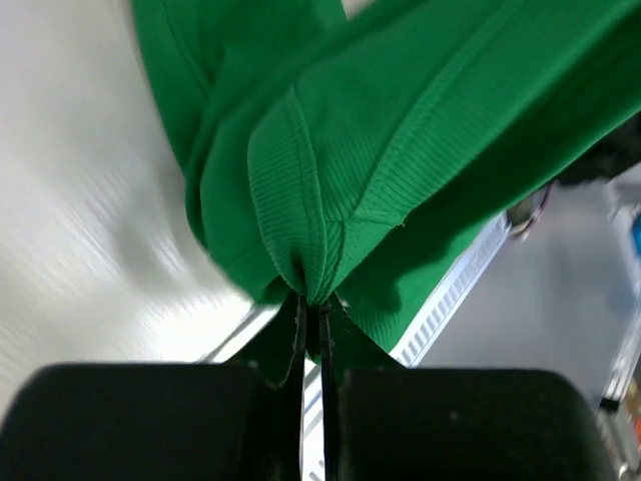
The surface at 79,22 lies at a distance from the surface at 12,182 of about 9.9 cm.
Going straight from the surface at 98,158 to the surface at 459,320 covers 36.3 cm.
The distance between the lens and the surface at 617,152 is 33.5 cm.
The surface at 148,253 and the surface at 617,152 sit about 38.6 cm from each other.
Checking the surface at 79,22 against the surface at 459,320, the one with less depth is the surface at 79,22.
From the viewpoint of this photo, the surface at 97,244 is 22.4 cm away.
